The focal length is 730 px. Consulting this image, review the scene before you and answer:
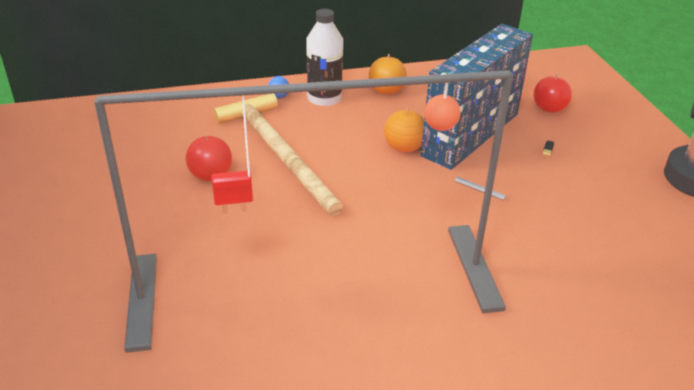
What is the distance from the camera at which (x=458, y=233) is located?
1025 mm

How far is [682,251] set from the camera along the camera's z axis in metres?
1.022

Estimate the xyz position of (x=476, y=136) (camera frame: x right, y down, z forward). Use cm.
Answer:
(21.0, -9.5, 118.9)

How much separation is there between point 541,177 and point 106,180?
26.58 inches

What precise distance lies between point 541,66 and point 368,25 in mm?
463

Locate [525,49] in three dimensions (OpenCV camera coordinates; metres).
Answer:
(0.293, -0.239, 1.203)

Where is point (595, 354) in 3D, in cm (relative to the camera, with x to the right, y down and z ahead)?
(29.6, 19.0, 87.5)

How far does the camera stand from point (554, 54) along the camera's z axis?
1487mm

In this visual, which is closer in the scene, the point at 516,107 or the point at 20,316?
the point at 20,316

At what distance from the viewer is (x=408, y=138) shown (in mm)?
1160

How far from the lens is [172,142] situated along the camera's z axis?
1.208m

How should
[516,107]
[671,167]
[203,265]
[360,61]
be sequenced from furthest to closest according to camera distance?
[360,61] > [516,107] > [671,167] > [203,265]

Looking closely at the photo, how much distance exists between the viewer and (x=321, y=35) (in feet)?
4.061

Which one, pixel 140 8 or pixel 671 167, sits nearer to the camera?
pixel 671 167

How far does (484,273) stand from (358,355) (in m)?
0.212

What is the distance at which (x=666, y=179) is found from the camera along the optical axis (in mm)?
1150

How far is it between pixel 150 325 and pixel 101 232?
21.0 cm

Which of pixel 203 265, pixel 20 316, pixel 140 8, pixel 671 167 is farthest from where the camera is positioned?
pixel 140 8

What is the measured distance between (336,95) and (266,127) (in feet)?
0.549

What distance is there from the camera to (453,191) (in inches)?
44.10

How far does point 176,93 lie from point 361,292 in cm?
35.9

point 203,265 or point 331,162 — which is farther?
point 331,162

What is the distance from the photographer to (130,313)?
894mm
